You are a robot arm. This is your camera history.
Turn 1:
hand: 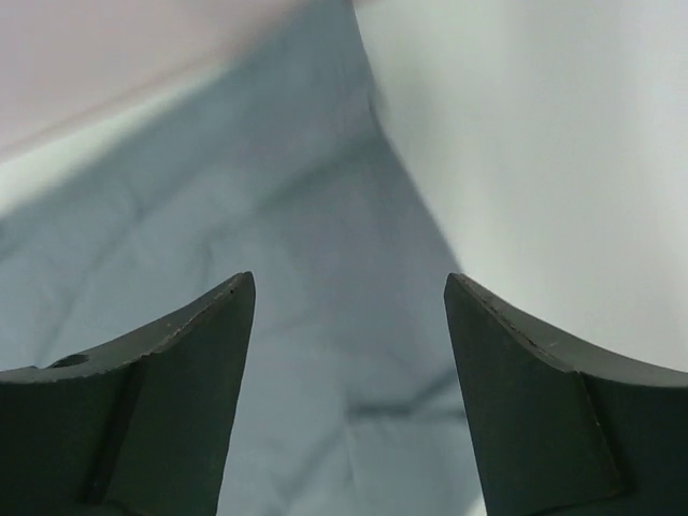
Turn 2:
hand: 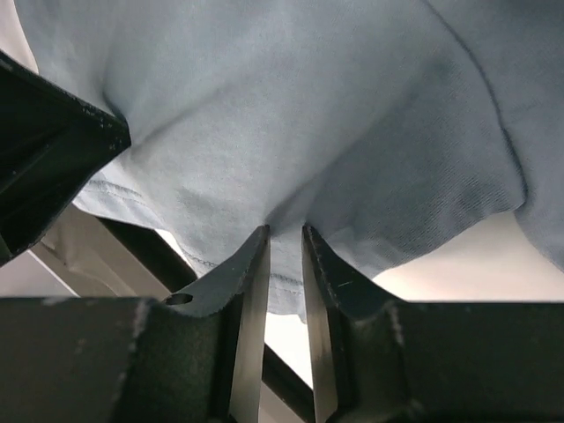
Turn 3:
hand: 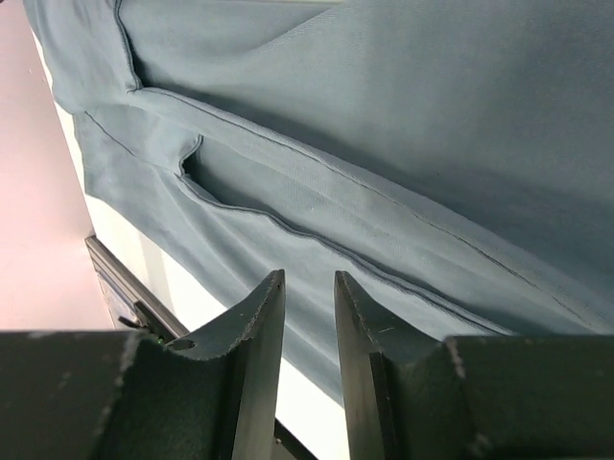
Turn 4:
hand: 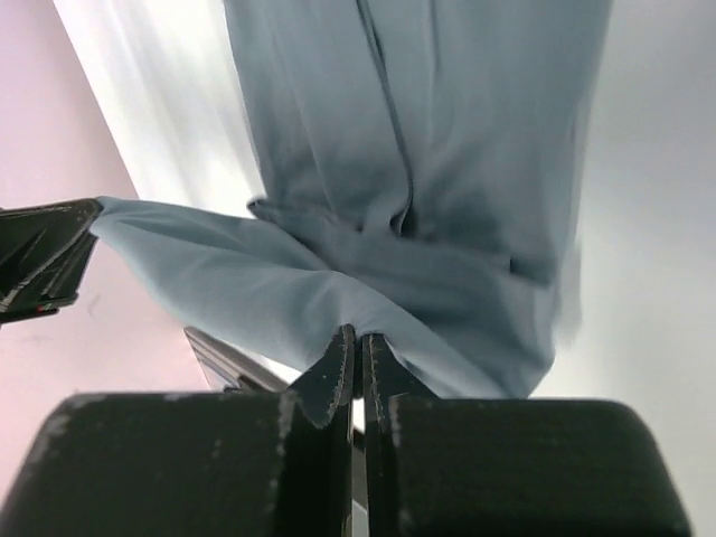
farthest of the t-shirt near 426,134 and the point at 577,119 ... The t-shirt near 426,134
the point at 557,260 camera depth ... 20.9 cm
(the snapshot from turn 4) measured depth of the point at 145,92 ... 47.8 cm
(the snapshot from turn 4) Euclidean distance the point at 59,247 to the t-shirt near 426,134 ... 25.8 cm
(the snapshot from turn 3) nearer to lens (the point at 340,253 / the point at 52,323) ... The point at 340,253
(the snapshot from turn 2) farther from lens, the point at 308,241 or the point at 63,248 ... The point at 63,248
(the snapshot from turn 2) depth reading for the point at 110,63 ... 15.2 cm
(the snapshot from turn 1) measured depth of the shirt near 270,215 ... 34.1 cm
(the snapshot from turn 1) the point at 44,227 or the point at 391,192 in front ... The point at 391,192
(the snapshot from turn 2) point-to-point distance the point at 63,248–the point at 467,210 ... 29.0 cm
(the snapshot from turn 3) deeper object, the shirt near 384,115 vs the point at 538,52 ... The shirt near 384,115
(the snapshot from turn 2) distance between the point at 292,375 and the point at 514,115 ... 21.4 cm
